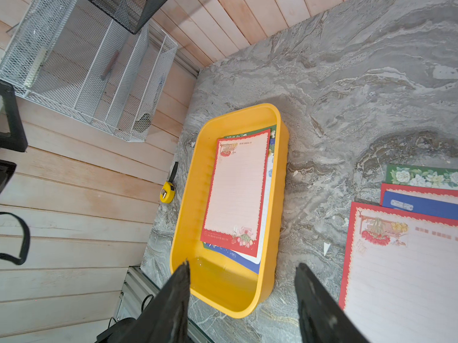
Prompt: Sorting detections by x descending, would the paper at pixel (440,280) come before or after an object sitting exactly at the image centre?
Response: Before

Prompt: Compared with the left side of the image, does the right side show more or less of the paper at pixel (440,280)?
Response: More

